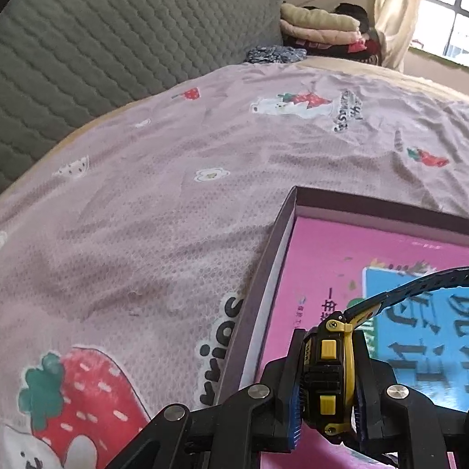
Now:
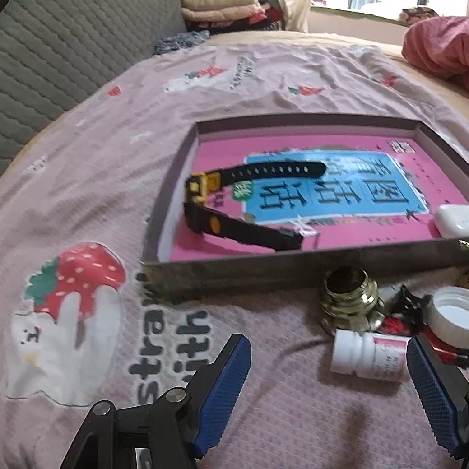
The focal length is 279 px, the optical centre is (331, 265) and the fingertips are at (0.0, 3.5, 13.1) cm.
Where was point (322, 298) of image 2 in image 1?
out of view
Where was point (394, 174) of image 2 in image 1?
out of view
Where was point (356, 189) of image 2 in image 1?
out of view
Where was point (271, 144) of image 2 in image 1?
[397, 249]
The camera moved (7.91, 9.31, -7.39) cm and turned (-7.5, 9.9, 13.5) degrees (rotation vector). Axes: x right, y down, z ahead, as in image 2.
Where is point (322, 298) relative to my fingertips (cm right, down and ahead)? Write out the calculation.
Match in image 1: out of view, so can't triangulate
Estimated depth ≈ 16.9 cm
Right of the camera = (x - centre x) × depth / focal length = (322 - 331) × 16.9 / 279 = -0.5 cm
Down from the camera = (y - centre y) × depth / focal length = (298 - 265) × 16.9 / 279 = 2.0 cm
From the fingertips = (right, down, depth) - fingertips = (-0.5, 2.0, 16.9) - (0.0, 3.5, 13.1) = (-0.5, -1.5, 3.8) cm
Would closing now pinch that exact spot? no
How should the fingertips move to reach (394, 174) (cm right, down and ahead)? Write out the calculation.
Match in image 1: out of view, so can't triangulate
Estimated depth ≈ 28.8 cm
Right of the camera ≈ 6.9 cm
Down from the camera ≈ -10.0 cm
From the fingertips = (right, down, depth) - fingertips = (6.9, -10.0, 28.8) - (0.0, 3.5, 13.1) = (6.9, -13.5, 15.7) cm
Would closing now pinch that exact spot? no
